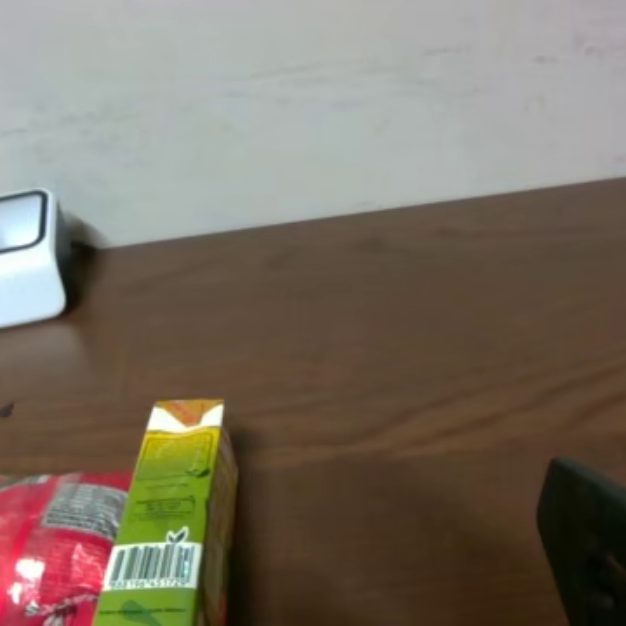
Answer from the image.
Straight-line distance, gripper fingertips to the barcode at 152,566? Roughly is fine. 0.14 metres
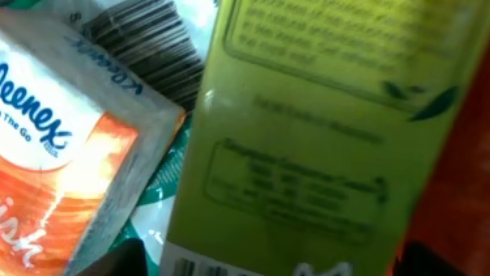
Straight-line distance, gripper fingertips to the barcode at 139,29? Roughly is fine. 0.07 metres
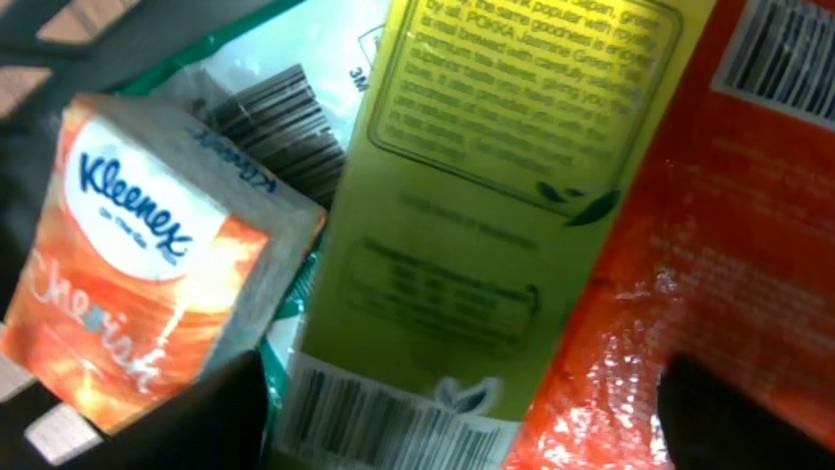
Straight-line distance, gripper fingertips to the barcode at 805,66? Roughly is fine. 0.08 metres
